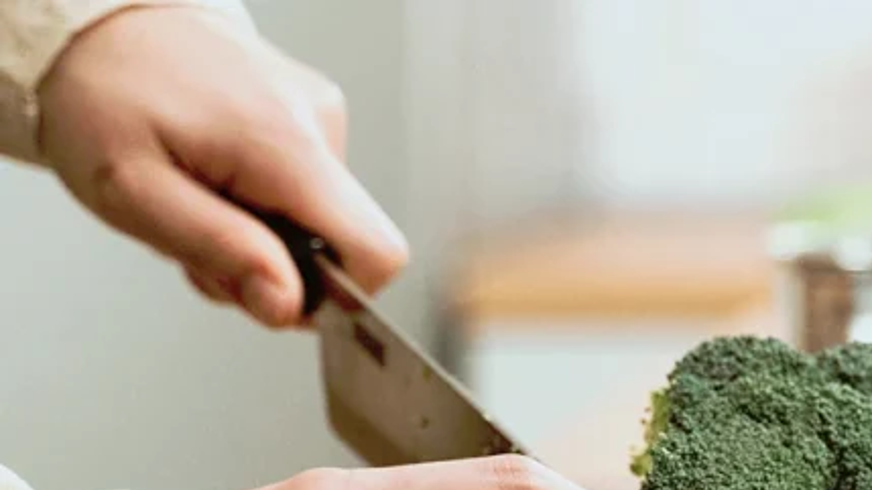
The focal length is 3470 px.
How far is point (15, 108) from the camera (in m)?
1.252
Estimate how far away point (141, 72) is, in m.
1.214
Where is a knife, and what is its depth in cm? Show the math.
Pixel: (383, 371)
Opposite edges: (253, 212), (454, 458)
Apparent size = √((454 - 253)² + (458 - 212)²) = 318 px
Physical size ≈ 10.8 cm
Depth = focal length × physical size / apparent size = 3470 × 10.8 / 318 = 117.8 cm
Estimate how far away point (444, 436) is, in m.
1.135
